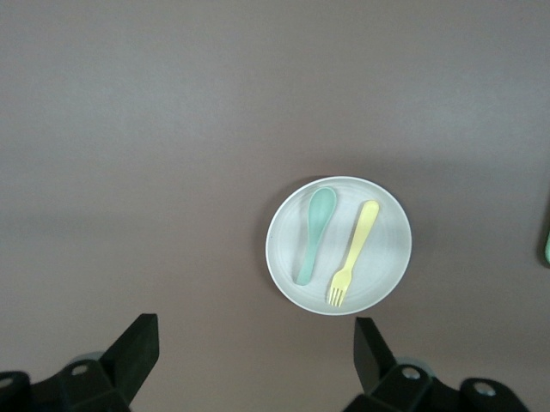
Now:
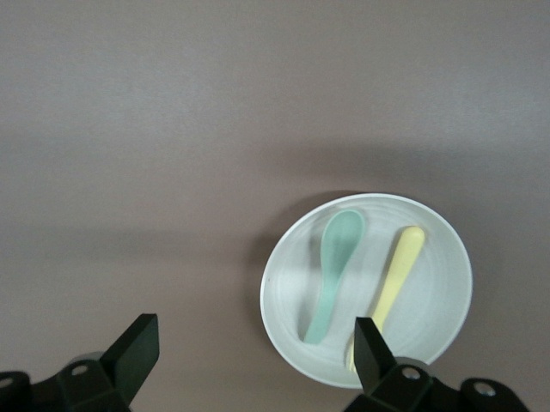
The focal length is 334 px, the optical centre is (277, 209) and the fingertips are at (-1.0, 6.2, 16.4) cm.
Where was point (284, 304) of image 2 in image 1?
[282, 255]
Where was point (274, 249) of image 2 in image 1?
[274, 215]
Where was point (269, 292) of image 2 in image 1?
[272, 246]
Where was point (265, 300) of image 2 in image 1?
[269, 253]
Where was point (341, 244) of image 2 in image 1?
[321, 213]
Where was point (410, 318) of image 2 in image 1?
[371, 267]
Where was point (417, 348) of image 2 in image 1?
[377, 289]
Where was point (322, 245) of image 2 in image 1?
[308, 212]
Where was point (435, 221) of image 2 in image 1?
[385, 196]
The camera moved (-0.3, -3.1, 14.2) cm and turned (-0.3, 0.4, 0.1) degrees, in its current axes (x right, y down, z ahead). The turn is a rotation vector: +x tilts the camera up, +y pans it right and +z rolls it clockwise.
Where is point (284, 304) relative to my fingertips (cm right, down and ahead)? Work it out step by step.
In image 1: (282, 255)
Lens distortion: small
Corrected for the turn = (282, 255) rotated by (0.3, -0.4, -0.1) degrees = (280, 253)
Parallax in y = 253 − 304 = -51 px
Pixels from centre = 253 − 209 = 44 px
Depth = (focal length × move down − pixels from centre × move ahead) ÷ parallax = (334 × (-3.1) − 44 × 14.2) ÷ (-51) = (-1035.4 − 624.8) ÷ (-51) = -1660.2 ÷ (-51) = 32.6 cm
Right of the camera = (x − centre x) × depth ÷ focal length = (284 − 277) × 32.6 ÷ 334 = 0.7 cm
Down from the camera = (y − centre y) × depth ÷ focal length = (304 − 209) × 32.6 ÷ 334 = 9.3 cm
From the fingertips = (right, down, depth) − fingertips = (0.7, 9.3, 32.6) − (-1.0, 6.2, 16.4) = (1.7, 3.1, 16.2) cm
Would closing now pinch that exact spot? no
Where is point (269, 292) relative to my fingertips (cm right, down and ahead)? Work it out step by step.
In image 1: (272, 246)
Lens distortion: small
Corrected for the turn = (272, 246) rotated by (0.3, -0.4, -0.1) degrees = (270, 244)
Parallax in y = 244 − 292 = -48 px
Pixels from centre = 244 − 209 = 35 px
Depth = (focal length × move down − pixels from centre × move ahead) ÷ parallax = (334 × (-3.1) − 35 × 14.2) ÷ (-48) = (-1035.4 − 497) ÷ (-48) = -1532.4 ÷ (-48) = 31.9 cm
Right of the camera = (x − centre x) × depth ÷ focal length = (269 − 277) × 31.9 ÷ 334 = -0.8 cm
Down from the camera = (y − centre y) × depth ÷ focal length = (292 − 209) × 31.9 ÷ 334 = 7.9 cm
From the fingertips = (right, down, depth) − fingertips = (-0.8, 7.9, 31.9) − (-1.0, 6.2, 16.4) = (0.2, 1.7, 15.5) cm
Would closing now pinch that exact spot? no
